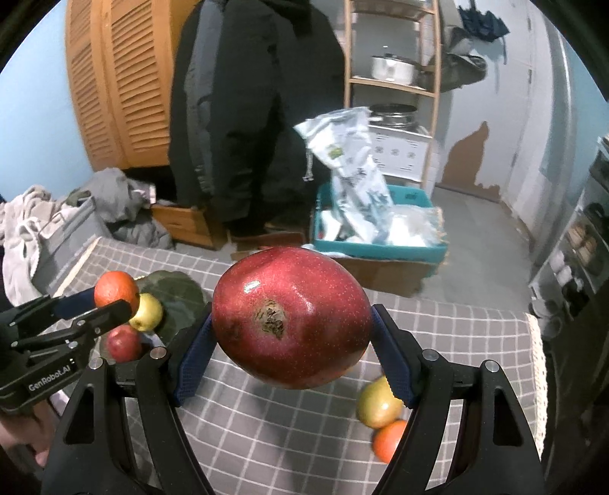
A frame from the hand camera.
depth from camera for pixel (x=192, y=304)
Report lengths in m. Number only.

0.398

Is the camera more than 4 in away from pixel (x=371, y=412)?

yes

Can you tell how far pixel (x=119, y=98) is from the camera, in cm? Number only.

57.5

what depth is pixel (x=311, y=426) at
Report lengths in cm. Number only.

25.6

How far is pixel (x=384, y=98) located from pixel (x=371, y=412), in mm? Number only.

1043

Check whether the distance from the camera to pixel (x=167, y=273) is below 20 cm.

no

